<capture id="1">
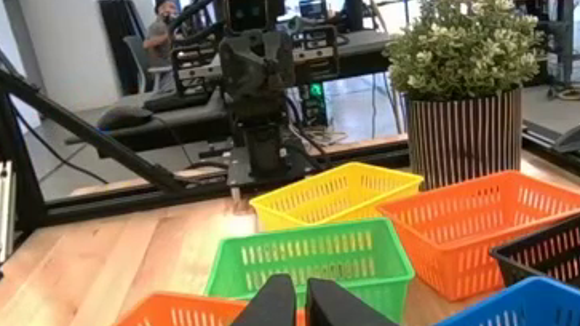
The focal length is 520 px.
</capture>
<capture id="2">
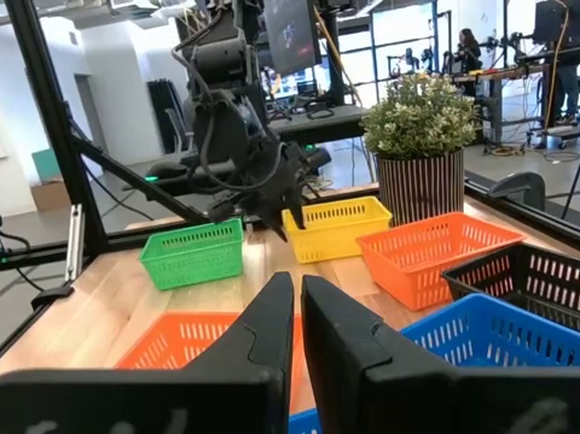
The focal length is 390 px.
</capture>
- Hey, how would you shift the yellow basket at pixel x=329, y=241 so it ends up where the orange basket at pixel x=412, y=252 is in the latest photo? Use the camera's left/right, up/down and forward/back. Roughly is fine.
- Right: 10 cm, down: 1 cm, back: 5 cm
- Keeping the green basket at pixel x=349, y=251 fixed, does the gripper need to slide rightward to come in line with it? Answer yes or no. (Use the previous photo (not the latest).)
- Yes
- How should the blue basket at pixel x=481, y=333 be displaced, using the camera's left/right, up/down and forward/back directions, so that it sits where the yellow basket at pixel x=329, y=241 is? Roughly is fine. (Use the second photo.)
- Left: 9 cm, up: 6 cm, forward: 22 cm
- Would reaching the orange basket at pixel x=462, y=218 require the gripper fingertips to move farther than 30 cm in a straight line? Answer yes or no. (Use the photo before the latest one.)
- Yes
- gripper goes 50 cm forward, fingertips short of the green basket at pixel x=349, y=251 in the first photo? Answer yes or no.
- No
